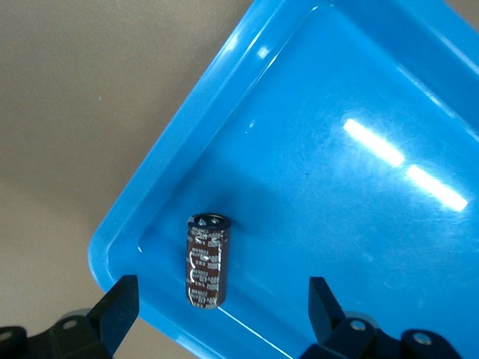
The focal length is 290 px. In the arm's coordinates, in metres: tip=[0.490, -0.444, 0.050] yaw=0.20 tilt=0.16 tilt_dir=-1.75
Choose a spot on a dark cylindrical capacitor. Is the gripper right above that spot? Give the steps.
Dark cylindrical capacitor: at (208, 228)
Spot straight below the gripper: (229, 261)
Offset right in the image ≈ -0.013 m
Offset up in the image ≈ 0.026 m
Image right, in the arm's axes = (cos(yaw), sin(yaw)) = (cos(0.20), sin(0.20)) = (0.980, 0.199)
Image up, in the arm's axes = (-sin(yaw), cos(yaw)) = (-0.199, 0.980)
Move = offset right × image right + offset up × image up = -0.013 × (0.980, 0.199) + 0.026 × (-0.199, 0.980) = (-0.018, 0.023) m
New position = tip + move = (0.490, -0.444) + (-0.018, 0.023) = (0.472, -0.421) m
Length of the move = √((-0.018)² + 0.023²) = 0.029 m
Lined up (within 0.02 m)? 0.029 ≥ 0.02, so no
